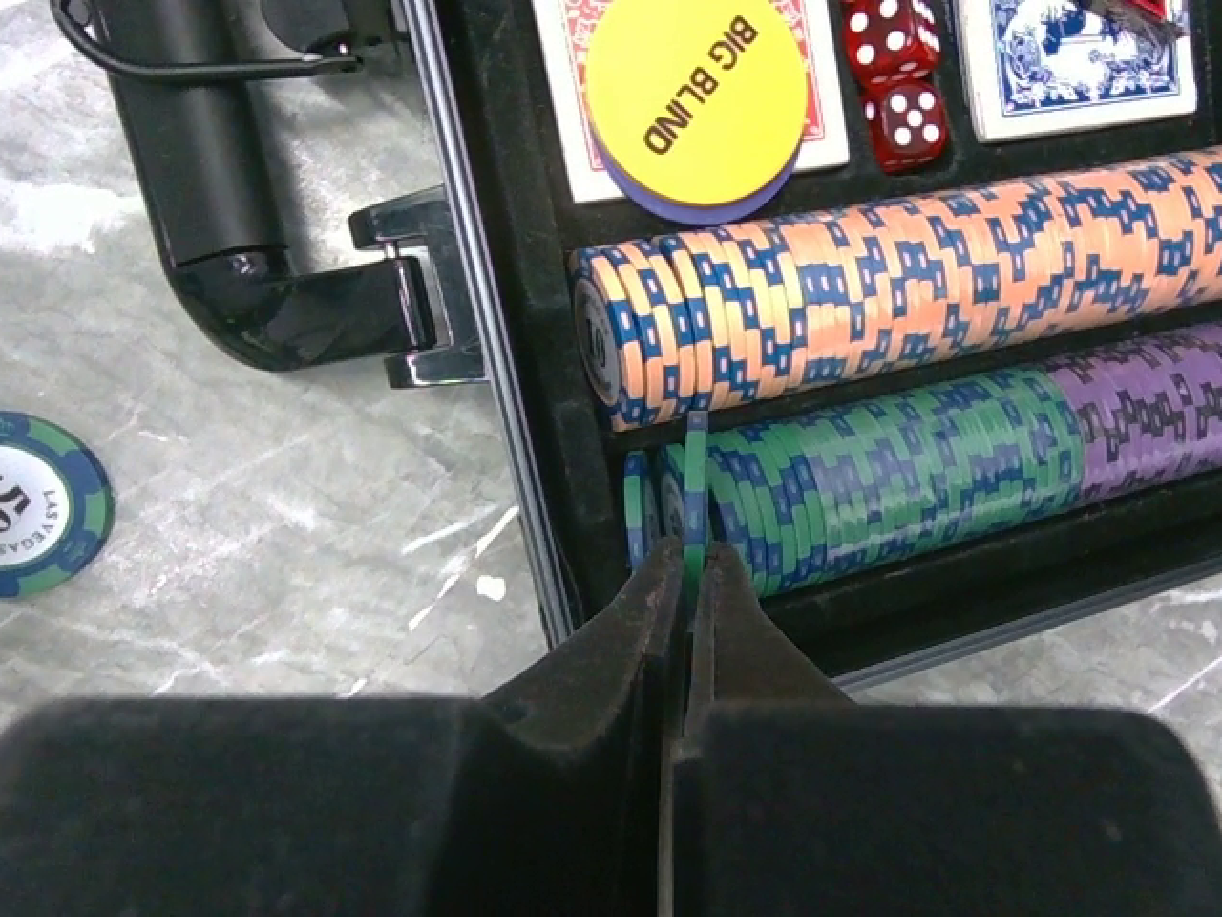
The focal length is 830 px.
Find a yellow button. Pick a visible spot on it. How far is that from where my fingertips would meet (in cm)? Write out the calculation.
Where the fingertips would meet: at (695, 559), depth ≈ 14.9 cm
Yellow button: at (697, 67), depth ≈ 17.2 cm
Forward = object depth - fingertip depth = 17.2 - 14.9 = 2.3 cm
Right of the fingertips ≈ 0.0 cm
Down from the fingertips ≈ -9.9 cm
Total distance = √(forward² + right² + down²) = √(2.3² + 0.0² + (-9.9)²) = 10.2 cm
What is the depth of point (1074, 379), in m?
0.200
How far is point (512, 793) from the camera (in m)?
0.041
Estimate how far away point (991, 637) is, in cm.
18.8
